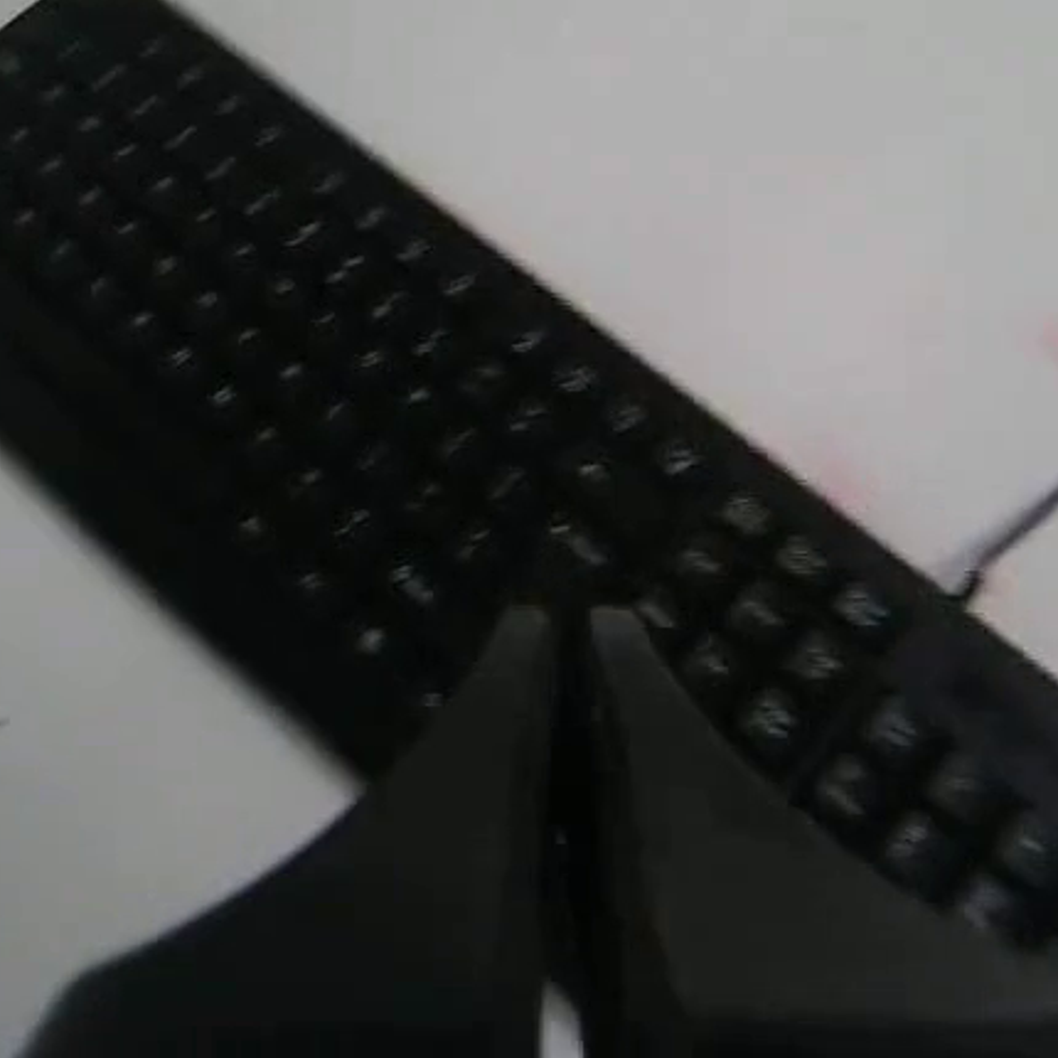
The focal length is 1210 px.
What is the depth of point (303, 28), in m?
0.45
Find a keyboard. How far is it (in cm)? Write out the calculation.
Location: (335, 426)
Endpoints: (341, 751), (640, 360)
Apparent span = √((640 − 341)² + (751 − 360)²) = 492 px
Actual span ≈ 13.7 cm
Distance = focal length × actual span ÷ apparent span = 1210 × 13.7 ÷ 492 = 33.7 cm
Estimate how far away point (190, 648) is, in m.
0.34
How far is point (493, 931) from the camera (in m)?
0.06
